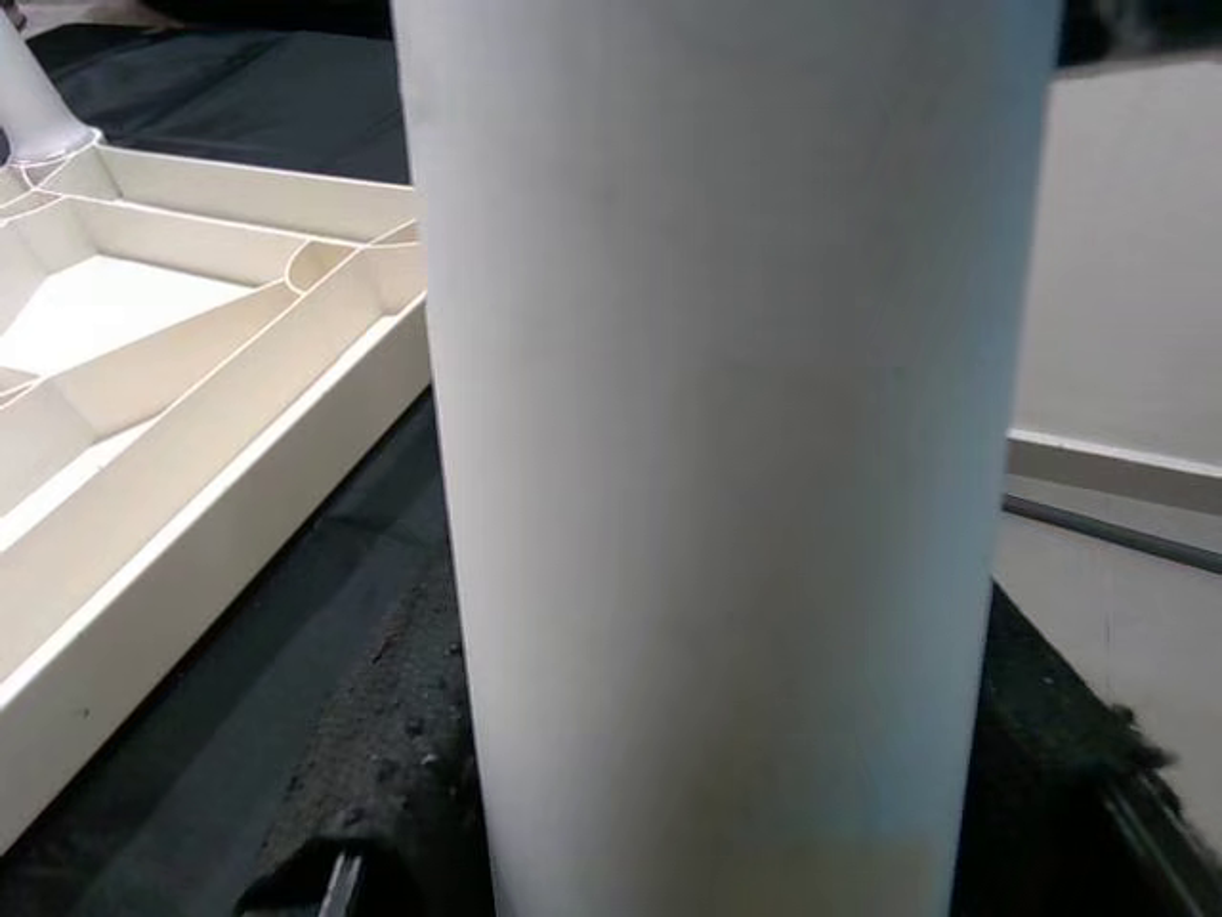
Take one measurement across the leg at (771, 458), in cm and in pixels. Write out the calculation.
True size: about 4.3 cm
Opposite edges: (442, 458), (1003, 458)
Size in pixels = 1003 - 442 = 561 px
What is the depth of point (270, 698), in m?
0.201
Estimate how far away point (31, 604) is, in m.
0.203
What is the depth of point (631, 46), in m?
0.046
